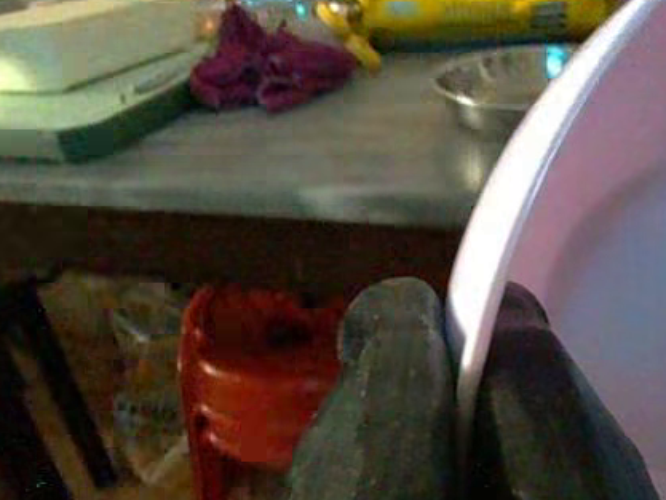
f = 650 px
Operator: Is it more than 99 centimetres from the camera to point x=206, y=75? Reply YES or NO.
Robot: NO.
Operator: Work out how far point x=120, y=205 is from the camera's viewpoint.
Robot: 41 centimetres.
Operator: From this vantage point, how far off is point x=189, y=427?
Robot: 72 centimetres.
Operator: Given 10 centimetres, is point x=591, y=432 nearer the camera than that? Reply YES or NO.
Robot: YES.
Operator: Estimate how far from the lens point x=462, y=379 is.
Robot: 7 centimetres.
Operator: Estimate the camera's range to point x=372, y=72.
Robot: 57 centimetres.
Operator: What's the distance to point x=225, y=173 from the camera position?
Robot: 40 centimetres.
